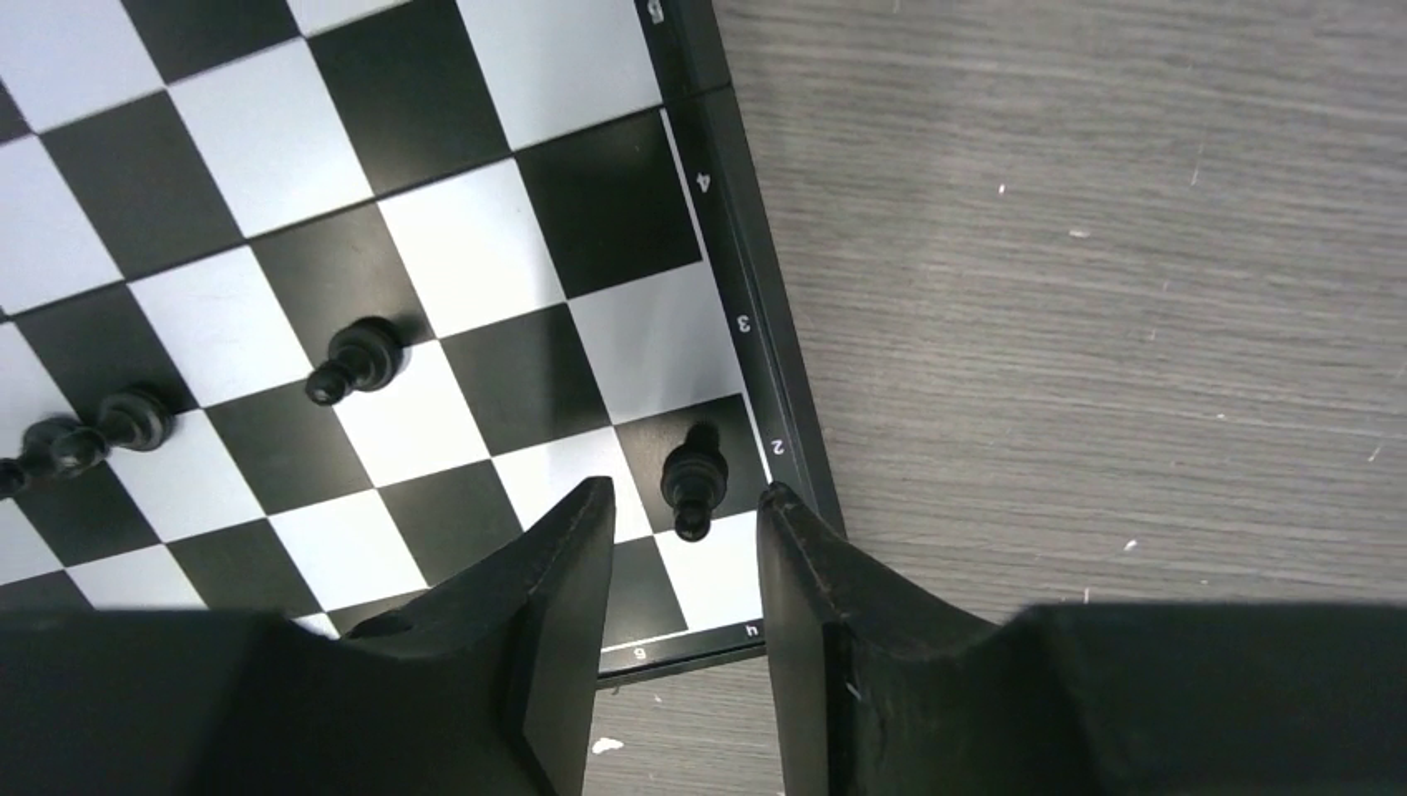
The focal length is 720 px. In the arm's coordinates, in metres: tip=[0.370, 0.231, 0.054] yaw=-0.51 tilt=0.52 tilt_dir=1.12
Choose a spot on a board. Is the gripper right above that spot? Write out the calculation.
Board: pixel (296, 166)
Going straight down, the gripper lands at: (684, 453)
Gap right in the image ~ -0.081 m
Gap up in the image ~ 0.065 m
Image right, in the arm's axes = (cos(yaw), sin(yaw)) = (cos(-0.51), sin(-0.51)) = (0.873, -0.488)
Image up, in the arm's axes = (-sin(yaw), cos(yaw)) = (0.488, 0.873)
Move = gap right * image right + gap up * image up = -0.081 * (0.873, -0.488) + 0.065 * (0.488, 0.873) = (-0.039, 0.096) m
Goal = tip + move = (0.370, 0.231) + (-0.039, 0.096) = (0.331, 0.327) m
Distance to move = sqrt((-0.039)**2 + 0.096**2) = 0.104 m
Lined up (within 0.02 m)? 0.104 >= 0.02, so no
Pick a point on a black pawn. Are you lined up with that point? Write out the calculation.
Black pawn: pixel (359, 368)
Going straight down, the gripper lands at: (684, 453)
Gap right in the image ~ -0.070 m
Gap up in the image ~ 0.023 m
Image right, in the arm's axes = (cos(yaw), sin(yaw)) = (cos(-0.51), sin(-0.51)) = (0.873, -0.488)
Image up, in the arm's axes = (-sin(yaw), cos(yaw)) = (0.488, 0.873)
Move = gap right * image right + gap up * image up = -0.070 * (0.873, -0.488) + 0.023 * (0.488, 0.873) = (-0.050, 0.054) m
Goal = tip + move = (0.370, 0.231) + (-0.050, 0.054) = (0.320, 0.285) m
Distance to move = sqrt((-0.050)**2 + 0.054**2) = 0.074 m
Lined up (within 0.02 m)? 0.074 >= 0.02, so no
